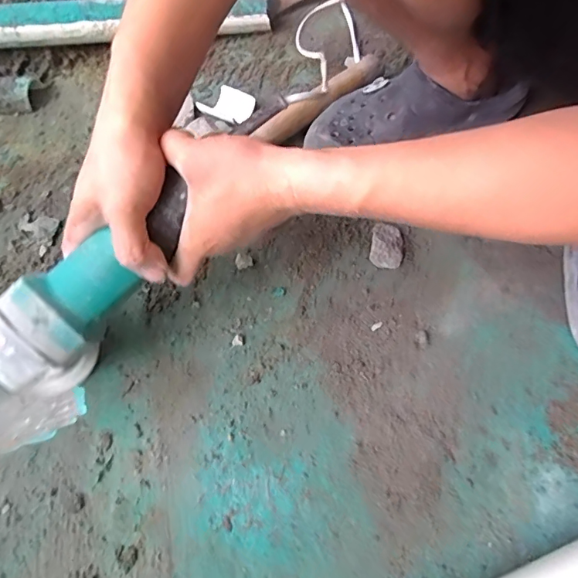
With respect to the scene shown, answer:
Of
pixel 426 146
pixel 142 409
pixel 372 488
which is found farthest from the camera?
pixel 142 409

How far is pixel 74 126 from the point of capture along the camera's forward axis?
58.4 centimetres

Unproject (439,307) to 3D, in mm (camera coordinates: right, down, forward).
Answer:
(144, 18, 450)

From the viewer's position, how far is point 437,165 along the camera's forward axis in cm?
28.0

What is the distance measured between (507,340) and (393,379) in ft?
0.375

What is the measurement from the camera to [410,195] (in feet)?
0.945

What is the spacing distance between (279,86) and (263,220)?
343 mm

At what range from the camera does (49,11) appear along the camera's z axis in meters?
0.603

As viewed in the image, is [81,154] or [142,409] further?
[81,154]

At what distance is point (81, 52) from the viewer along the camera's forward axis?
2.133 ft

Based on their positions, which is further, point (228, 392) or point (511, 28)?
point (228, 392)

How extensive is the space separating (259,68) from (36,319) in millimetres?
456

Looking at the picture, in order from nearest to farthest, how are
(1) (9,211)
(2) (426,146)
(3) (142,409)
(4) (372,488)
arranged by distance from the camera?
(2) (426,146)
(4) (372,488)
(3) (142,409)
(1) (9,211)

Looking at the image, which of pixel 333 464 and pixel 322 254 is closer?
pixel 333 464

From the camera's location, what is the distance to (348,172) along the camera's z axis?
298 mm

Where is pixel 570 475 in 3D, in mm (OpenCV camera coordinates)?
(222, 147, 370)

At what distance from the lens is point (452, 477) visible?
37.0 cm

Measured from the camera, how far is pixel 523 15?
32.1cm

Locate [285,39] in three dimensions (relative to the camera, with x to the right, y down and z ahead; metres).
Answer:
(-0.005, -0.351, 0.658)

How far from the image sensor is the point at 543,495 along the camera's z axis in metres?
0.365

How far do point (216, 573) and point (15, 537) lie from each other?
16.2 centimetres

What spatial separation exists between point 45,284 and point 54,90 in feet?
1.331

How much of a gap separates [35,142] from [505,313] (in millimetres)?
574
